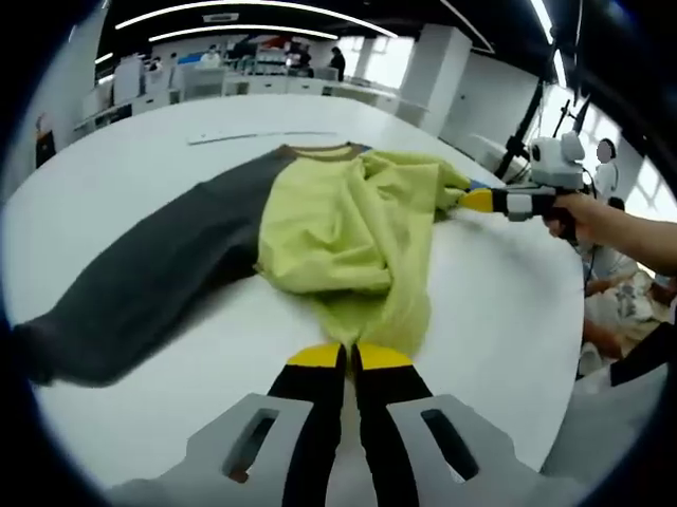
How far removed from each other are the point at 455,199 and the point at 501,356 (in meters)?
0.187

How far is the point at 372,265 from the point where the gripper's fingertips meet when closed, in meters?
0.045

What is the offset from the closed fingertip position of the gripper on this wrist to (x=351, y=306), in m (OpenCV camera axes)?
(0.005, -0.015, 0.010)

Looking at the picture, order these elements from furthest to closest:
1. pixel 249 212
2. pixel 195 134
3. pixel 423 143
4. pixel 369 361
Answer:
pixel 423 143 > pixel 195 134 > pixel 249 212 > pixel 369 361

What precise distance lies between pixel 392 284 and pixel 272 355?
7.8 cm

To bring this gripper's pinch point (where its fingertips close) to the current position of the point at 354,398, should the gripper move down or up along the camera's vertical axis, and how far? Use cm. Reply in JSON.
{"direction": "down", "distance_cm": 2.9}

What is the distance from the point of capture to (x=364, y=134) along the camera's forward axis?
0.460 metres

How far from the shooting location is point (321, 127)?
437 millimetres

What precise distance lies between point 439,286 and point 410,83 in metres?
4.677

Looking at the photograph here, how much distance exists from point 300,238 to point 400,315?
0.088 meters

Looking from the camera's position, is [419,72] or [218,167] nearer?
[218,167]

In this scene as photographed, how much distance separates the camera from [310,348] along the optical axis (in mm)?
102

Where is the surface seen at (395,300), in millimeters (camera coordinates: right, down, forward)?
(26, 29, 120)

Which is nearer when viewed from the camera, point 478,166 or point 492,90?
point 478,166

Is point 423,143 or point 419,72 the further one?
point 419,72

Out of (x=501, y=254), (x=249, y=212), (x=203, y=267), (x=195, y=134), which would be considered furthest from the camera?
(x=195, y=134)

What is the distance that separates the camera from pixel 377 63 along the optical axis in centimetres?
399.8

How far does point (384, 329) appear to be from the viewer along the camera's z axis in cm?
11.4

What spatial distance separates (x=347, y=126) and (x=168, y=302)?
52.2 centimetres

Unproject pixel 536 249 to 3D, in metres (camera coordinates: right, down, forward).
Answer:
(0.322, 0.002, 0.281)

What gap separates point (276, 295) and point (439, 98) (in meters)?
4.535

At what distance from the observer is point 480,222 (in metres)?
0.281

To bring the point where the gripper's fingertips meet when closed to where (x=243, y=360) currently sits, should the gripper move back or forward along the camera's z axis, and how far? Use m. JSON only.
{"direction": "back", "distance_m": 0.023}

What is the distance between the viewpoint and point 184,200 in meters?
0.178

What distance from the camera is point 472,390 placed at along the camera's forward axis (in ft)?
0.359

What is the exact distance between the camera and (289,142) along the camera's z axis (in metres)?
0.336

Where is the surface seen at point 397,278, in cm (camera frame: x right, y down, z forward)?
(2.8, 1.7, 12.5)
